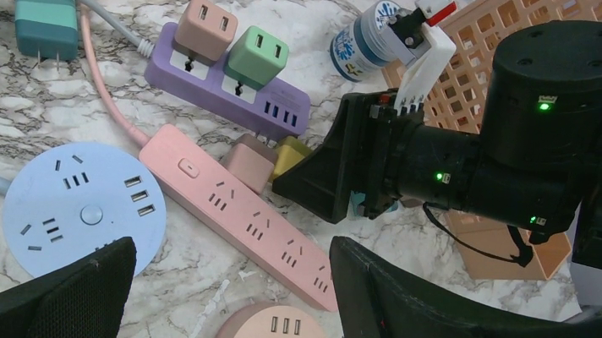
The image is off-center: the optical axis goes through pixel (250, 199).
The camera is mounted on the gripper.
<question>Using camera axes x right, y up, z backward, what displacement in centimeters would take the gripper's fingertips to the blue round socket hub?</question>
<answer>(-11.0, 1.9, -10.9)</answer>
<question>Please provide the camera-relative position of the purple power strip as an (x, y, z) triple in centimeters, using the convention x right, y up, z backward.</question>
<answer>(2.4, 8.0, -35.6)</answer>
